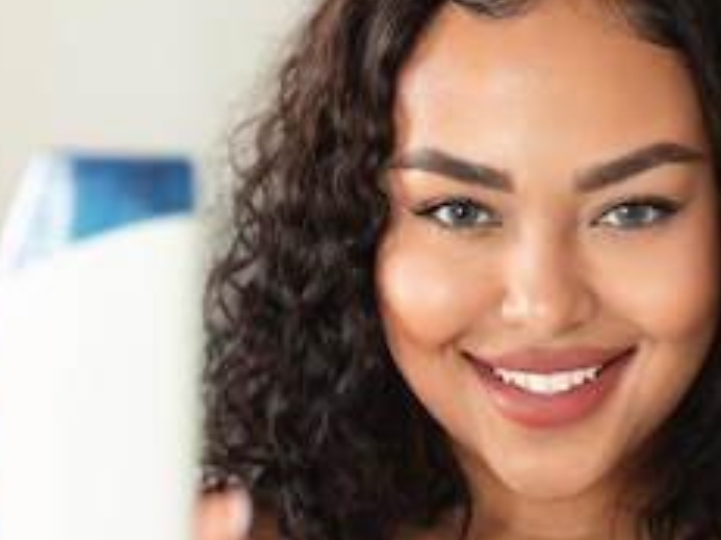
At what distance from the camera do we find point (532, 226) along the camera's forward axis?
828 millimetres

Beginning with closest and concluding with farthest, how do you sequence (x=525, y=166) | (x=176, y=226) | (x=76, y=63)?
(x=176, y=226) → (x=525, y=166) → (x=76, y=63)

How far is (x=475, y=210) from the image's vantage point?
0.85 m

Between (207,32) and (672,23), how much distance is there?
1.44 metres

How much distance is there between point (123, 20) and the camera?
90.3 inches

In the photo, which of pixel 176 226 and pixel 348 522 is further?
pixel 348 522

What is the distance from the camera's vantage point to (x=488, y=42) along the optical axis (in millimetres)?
850

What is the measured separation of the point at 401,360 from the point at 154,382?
0.98 ft

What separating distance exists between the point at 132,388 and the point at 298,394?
1.18 feet

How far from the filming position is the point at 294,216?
928 millimetres

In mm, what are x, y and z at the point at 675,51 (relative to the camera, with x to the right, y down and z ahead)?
(113, -78, 863)

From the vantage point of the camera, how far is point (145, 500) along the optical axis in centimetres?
59

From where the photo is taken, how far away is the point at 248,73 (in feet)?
7.30

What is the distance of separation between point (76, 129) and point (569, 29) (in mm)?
1527

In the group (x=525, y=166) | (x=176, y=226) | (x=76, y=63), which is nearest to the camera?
(x=176, y=226)

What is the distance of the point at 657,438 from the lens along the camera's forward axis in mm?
957

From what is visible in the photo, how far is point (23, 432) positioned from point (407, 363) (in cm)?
29

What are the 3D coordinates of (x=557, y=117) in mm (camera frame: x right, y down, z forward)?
(68, -53, 829)

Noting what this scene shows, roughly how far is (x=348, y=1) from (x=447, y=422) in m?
0.16

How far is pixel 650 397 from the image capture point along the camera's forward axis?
857 mm

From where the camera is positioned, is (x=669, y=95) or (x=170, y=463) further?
(x=669, y=95)

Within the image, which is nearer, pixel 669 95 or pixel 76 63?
pixel 669 95

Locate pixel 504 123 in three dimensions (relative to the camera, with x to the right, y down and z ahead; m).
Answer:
(0.05, -0.05, 0.83)
